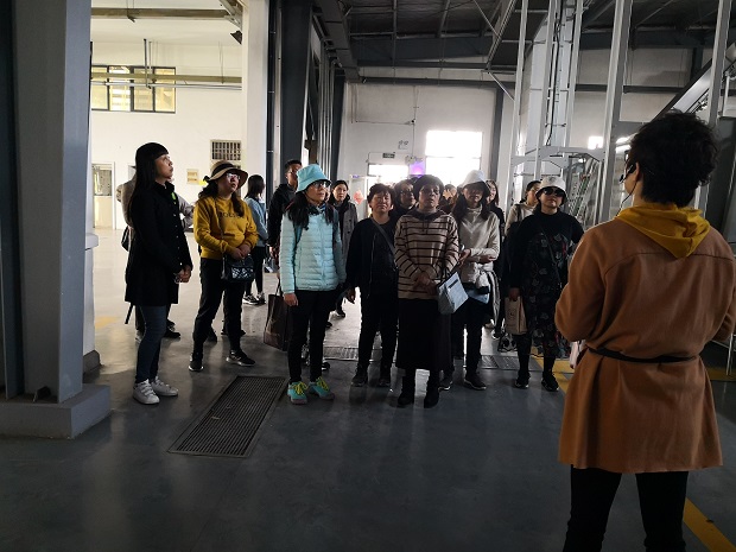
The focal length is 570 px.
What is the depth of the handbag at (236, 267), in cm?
445.0
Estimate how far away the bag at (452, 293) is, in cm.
385.0
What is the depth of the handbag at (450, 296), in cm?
385.0
